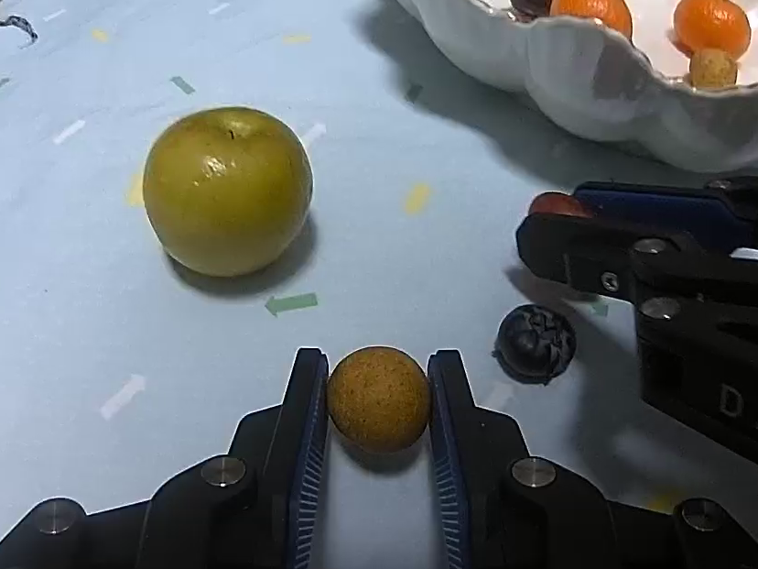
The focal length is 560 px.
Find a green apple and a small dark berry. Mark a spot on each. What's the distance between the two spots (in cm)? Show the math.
Green apple: at (228, 191), depth ≈ 13.5 cm
Small dark berry: at (535, 341), depth ≈ 14.0 cm
Difference in the image plane ≈ 8.7 cm
Depth difference = 14.0 - 13.5 = 0.5 cm
Straight-line distance = sqrt(difference in the image plane^2 + depth difference^2) = sqrt(8.7^2 + 0.5^2) = 8.7 cm
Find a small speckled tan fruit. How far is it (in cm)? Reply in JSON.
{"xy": [378, 402], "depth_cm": 10.7}
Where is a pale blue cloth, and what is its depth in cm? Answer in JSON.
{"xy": [16, 332], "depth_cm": 13.8}
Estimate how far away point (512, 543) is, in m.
0.068
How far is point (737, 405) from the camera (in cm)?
6.8
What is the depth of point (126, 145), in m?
0.194
